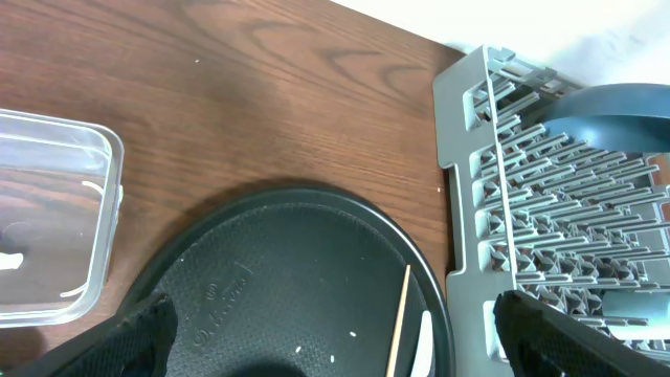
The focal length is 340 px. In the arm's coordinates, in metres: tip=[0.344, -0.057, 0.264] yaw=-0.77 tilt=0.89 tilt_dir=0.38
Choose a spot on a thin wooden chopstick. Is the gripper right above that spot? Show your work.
Thin wooden chopstick: at (405, 282)
Going straight down, the gripper lands at: (209, 305)
Offset right in the image ~ 0.226 m
Offset up in the image ~ 0.028 m
Image right, in the arm's axes = (cos(yaw), sin(yaw)) = (cos(-0.77), sin(-0.77)) = (0.718, -0.696)
Image up, in the arm's axes = (-sin(yaw), cos(yaw)) = (0.696, 0.718)
Move = offset right * image right + offset up * image up = 0.226 * (0.718, -0.696) + 0.028 * (0.696, 0.718) = (0.182, -0.137) m
Target = tip + move = (0.344, -0.057) + (0.182, -0.137) = (0.526, -0.194) m
Distance to move = sqrt(0.182**2 + (-0.137)**2) = 0.228 m
Lined up (within 0.02 m)? 0.228 >= 0.02, so no
